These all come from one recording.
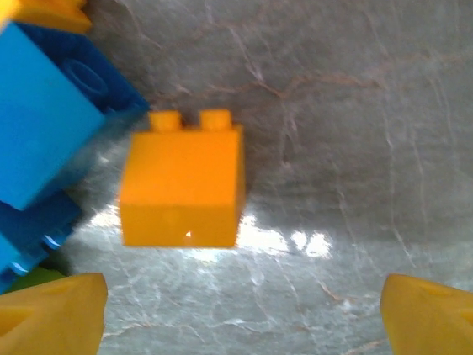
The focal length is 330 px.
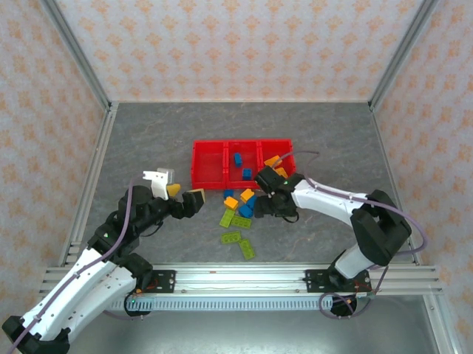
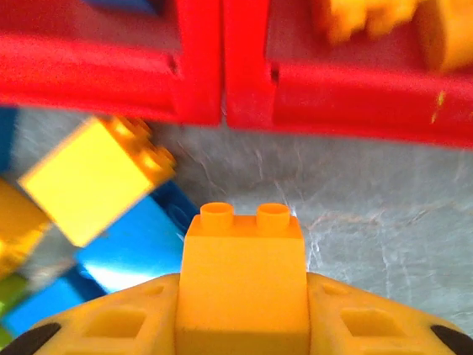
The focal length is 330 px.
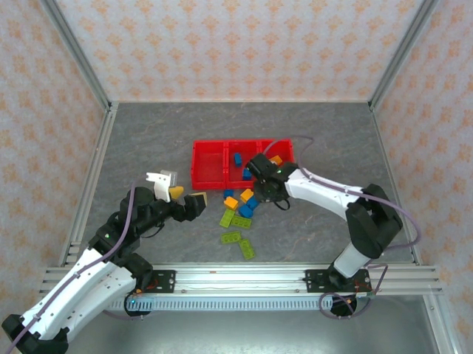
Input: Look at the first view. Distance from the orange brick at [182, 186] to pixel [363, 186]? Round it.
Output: 6 cm
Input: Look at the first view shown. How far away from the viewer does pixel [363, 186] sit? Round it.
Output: 11 cm
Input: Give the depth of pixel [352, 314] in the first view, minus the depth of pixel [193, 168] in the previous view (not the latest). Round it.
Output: -2 cm
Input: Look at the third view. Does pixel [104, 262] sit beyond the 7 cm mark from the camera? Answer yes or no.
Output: Yes
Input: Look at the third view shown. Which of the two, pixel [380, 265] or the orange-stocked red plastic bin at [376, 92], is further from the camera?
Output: Pixel [380, 265]
